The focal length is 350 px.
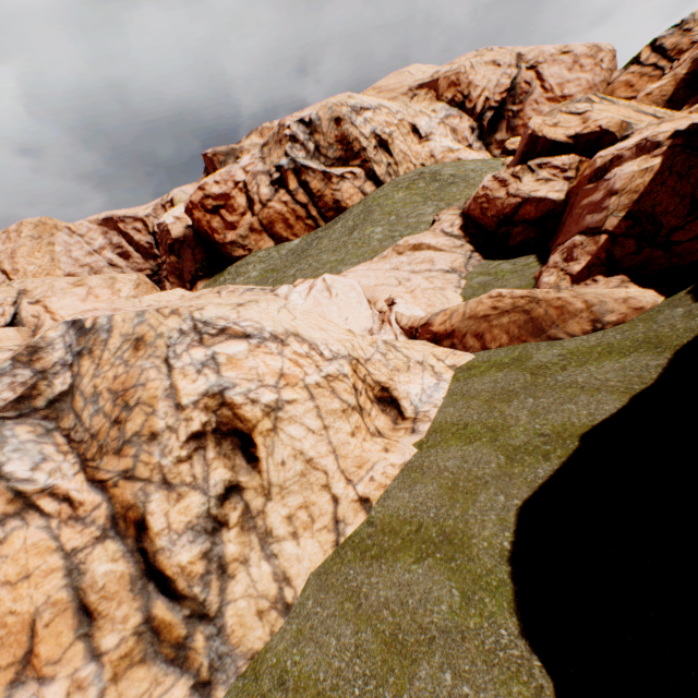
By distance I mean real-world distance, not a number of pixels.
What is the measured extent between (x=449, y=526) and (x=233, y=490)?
440cm

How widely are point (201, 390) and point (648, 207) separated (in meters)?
15.4

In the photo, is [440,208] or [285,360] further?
[440,208]

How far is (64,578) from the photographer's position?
6.00 m

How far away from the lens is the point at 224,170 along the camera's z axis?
4650cm

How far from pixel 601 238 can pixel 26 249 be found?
285 feet

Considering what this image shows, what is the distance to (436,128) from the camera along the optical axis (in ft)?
174

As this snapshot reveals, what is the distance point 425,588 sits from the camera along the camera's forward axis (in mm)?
5984

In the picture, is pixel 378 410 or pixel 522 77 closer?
pixel 378 410

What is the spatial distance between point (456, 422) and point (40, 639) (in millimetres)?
9094

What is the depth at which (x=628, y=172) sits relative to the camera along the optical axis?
42.5 feet

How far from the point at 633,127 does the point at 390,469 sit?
23.6m

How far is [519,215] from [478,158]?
40601mm

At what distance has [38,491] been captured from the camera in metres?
6.40

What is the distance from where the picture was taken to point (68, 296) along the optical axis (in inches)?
1430

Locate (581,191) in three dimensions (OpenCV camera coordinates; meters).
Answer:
(10.66, -7.21, 15.98)

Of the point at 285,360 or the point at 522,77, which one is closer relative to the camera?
the point at 285,360

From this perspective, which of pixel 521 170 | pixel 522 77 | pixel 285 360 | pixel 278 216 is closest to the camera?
pixel 285 360

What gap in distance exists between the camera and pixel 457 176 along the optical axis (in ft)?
126

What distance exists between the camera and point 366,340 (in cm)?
1117

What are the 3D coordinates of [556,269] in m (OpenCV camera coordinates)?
(8.19, -3.12, 13.76)

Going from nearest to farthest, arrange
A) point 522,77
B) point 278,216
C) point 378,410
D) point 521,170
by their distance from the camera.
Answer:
point 378,410, point 521,170, point 278,216, point 522,77

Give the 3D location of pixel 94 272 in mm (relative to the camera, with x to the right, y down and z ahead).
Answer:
(-48023, -14499, 65812)
